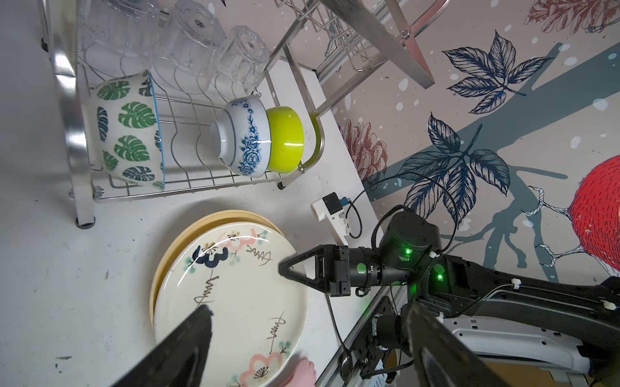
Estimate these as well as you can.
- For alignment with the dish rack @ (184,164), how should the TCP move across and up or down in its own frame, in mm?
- Left by 199 millimetres / down by 39 millimetres
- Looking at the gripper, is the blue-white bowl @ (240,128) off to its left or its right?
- Left
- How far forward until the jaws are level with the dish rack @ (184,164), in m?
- 0.274 metres
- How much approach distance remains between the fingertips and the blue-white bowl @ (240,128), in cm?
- 23.0 centimetres
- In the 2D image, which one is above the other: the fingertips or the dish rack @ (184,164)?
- The dish rack @ (184,164)
